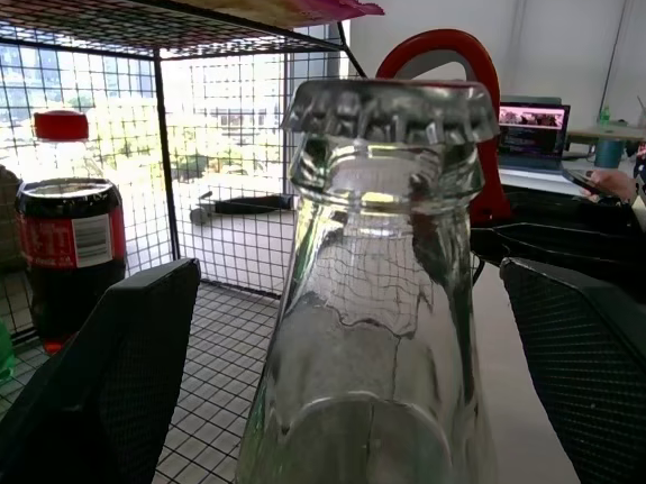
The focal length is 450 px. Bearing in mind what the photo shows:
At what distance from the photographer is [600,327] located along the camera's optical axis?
0.226ft

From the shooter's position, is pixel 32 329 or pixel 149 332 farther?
pixel 32 329

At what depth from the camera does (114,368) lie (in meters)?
0.060

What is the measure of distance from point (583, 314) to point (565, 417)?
0.018 meters

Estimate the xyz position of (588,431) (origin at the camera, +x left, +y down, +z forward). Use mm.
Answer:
(-41, 30, 70)

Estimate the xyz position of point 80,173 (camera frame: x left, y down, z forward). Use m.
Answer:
(0.152, -0.043, 0.272)

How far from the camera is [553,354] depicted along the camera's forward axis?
8.0cm

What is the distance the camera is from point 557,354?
7.9 cm

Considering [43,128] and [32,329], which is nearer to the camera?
[43,128]

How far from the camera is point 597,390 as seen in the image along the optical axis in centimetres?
6.9

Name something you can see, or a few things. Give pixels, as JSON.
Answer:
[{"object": "red ring", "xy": [447, 73]}]

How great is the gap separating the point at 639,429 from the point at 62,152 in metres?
0.293

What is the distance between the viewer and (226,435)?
0.785ft

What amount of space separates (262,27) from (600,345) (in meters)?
0.244

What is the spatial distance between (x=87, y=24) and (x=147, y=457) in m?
0.257

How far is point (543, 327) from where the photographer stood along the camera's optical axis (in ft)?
0.276

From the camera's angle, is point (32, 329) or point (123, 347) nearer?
point (123, 347)

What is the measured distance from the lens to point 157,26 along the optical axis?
237mm
